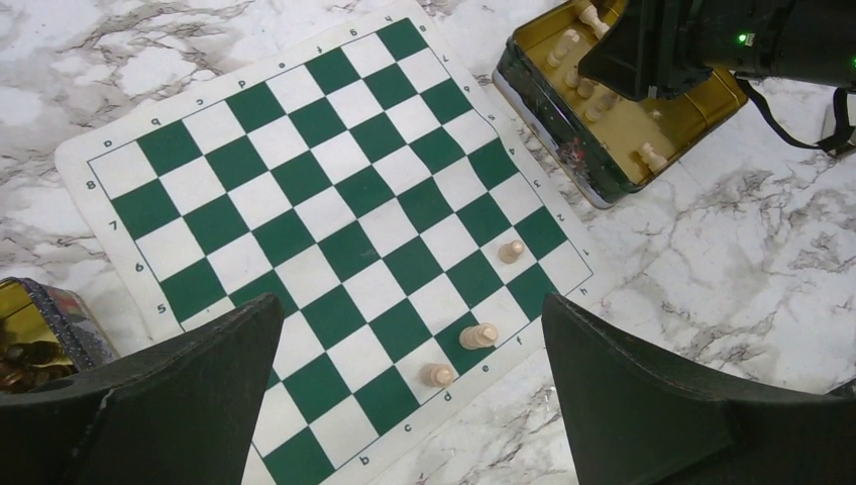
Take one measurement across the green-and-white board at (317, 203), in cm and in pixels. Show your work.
Real span ≈ 33.1 cm
Edge pixels: (234, 73), (453, 414)
Span in the image = √((453 - 234)² + (414 - 73)²) = 405 px
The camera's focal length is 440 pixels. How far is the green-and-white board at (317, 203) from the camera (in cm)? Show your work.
Depth = focal length × real span / span in the image = 440 × 33.1 / 405 = 36.0 cm
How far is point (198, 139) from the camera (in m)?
0.348
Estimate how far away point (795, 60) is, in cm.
24.2
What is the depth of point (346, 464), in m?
0.310
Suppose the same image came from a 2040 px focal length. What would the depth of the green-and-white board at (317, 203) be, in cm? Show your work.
Depth = focal length × real span / span in the image = 2040 × 33.1 / 405 = 166.7 cm
